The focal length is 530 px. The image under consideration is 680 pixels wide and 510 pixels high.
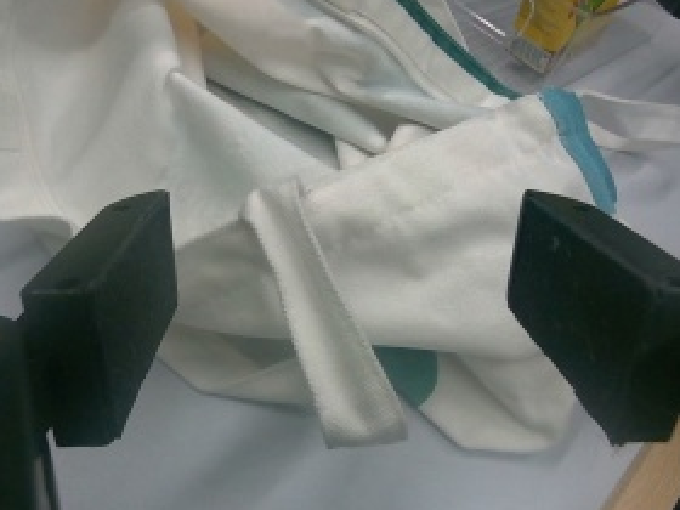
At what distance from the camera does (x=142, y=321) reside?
8.7cm

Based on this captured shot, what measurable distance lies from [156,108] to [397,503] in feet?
0.604

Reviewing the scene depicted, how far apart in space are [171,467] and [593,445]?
0.606ft

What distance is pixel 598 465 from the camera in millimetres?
241

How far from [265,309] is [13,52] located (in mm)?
158

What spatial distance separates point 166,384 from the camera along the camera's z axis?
20.9 centimetres

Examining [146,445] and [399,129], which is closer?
[146,445]

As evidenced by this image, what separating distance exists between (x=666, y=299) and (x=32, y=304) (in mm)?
87

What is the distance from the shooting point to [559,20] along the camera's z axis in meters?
0.388

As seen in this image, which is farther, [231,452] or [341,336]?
[231,452]

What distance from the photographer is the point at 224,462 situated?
0.647ft

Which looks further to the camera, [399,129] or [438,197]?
[399,129]

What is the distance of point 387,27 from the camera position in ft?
0.934

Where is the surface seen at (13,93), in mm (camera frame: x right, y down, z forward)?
(-139, -69, 214)

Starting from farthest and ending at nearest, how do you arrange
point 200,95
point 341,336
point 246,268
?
point 200,95 > point 246,268 > point 341,336

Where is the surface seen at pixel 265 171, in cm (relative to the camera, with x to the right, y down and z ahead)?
(-2.8, -3.2, 19.9)

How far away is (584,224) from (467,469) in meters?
0.158

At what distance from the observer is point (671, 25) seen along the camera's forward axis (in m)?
0.599

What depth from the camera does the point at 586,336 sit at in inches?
3.51

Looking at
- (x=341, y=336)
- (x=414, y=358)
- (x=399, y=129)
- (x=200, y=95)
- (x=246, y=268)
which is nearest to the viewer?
(x=341, y=336)

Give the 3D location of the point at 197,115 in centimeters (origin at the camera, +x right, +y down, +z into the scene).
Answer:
(-5.7, -5.6, 20.7)

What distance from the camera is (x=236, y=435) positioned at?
20.4cm

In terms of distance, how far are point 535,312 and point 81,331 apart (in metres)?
0.079
